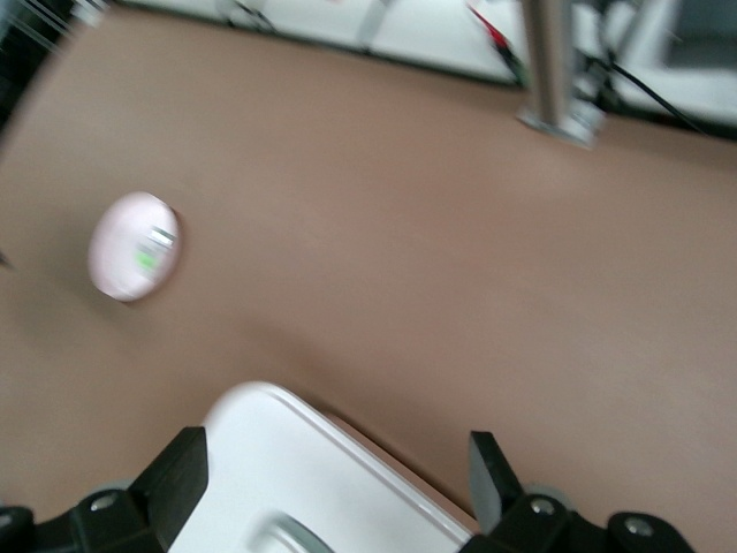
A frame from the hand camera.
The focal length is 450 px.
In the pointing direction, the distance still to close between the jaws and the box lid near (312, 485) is 0.203 metres.
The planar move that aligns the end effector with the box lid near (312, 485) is 0.038 metres to the left and 0.143 metres down.
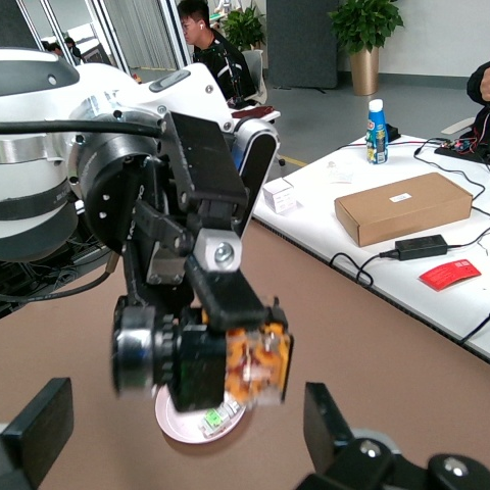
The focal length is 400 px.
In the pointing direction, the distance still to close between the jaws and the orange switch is 0.029 metres.
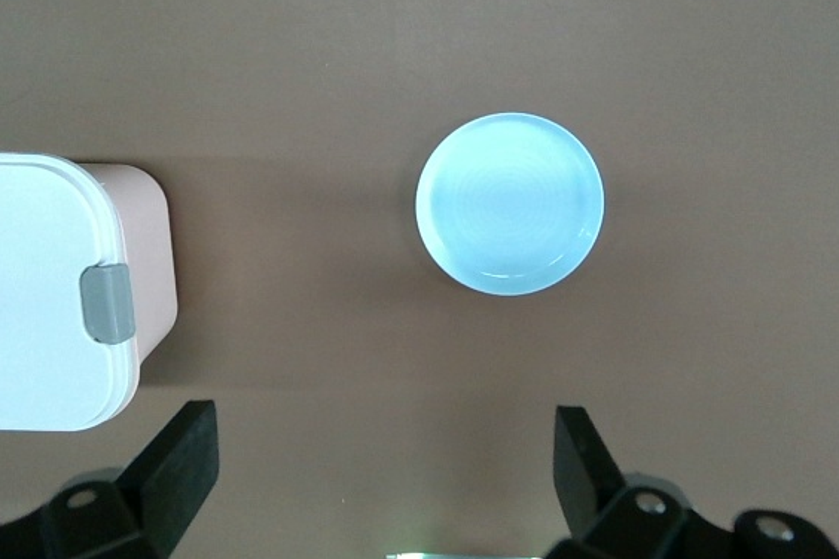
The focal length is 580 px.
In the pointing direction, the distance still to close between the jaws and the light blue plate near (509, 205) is 0.422 metres.
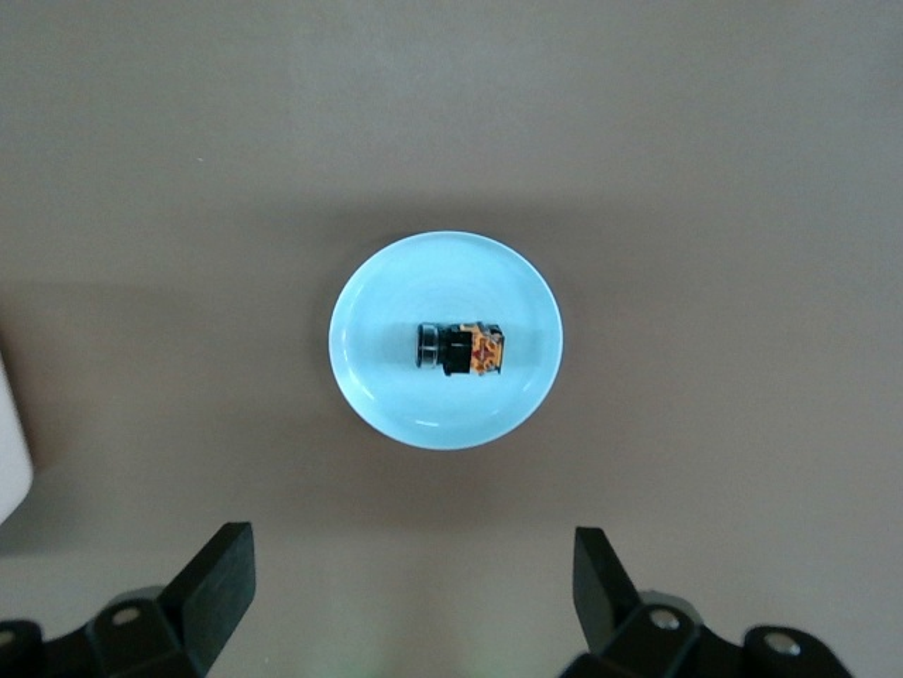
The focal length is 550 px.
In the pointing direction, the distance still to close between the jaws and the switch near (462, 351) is 0.268 metres.
